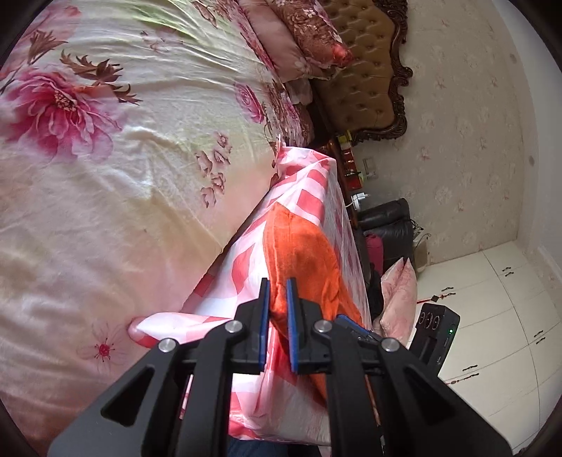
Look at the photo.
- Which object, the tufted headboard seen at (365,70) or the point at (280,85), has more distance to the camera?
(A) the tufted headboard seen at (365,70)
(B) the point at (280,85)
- (A)
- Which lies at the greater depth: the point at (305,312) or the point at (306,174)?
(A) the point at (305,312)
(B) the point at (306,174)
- (B)
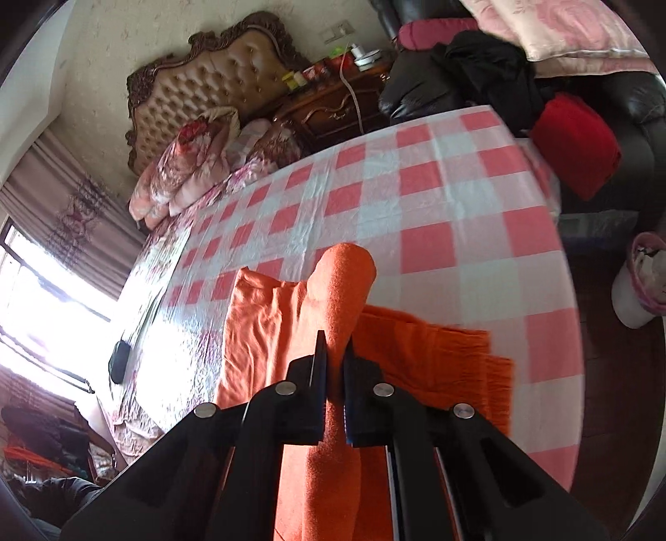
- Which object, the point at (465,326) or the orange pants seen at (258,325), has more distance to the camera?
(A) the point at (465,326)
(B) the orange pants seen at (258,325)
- (B)
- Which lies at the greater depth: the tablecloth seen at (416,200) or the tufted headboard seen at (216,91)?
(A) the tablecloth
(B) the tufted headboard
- (B)
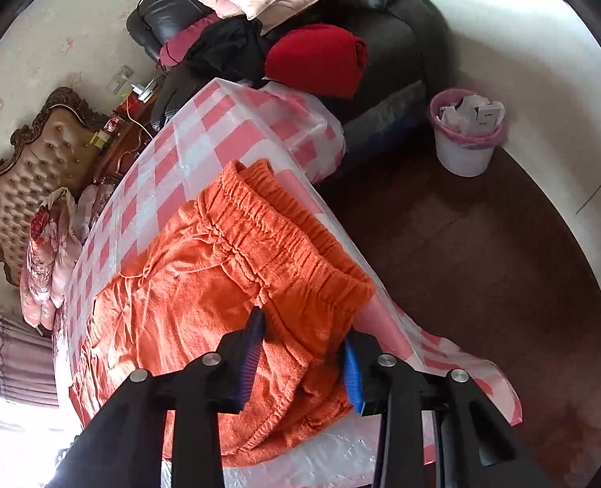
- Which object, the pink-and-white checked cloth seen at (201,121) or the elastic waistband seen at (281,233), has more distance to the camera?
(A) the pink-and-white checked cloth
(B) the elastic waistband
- (A)
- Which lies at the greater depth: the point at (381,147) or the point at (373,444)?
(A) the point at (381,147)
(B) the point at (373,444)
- (A)
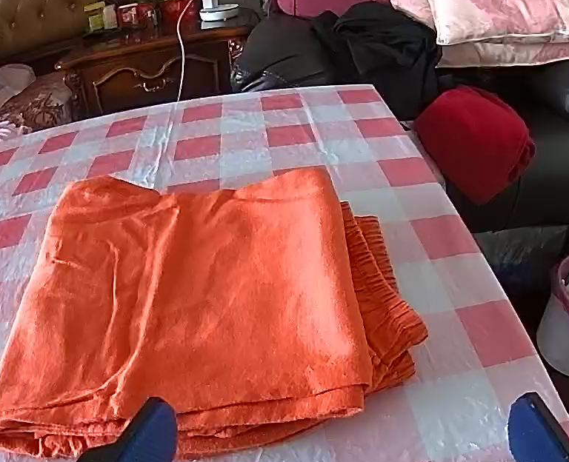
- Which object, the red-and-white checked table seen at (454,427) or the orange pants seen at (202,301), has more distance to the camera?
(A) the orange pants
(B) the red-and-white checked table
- (A)
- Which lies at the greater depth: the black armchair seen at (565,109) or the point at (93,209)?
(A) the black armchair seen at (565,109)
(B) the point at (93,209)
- (A)
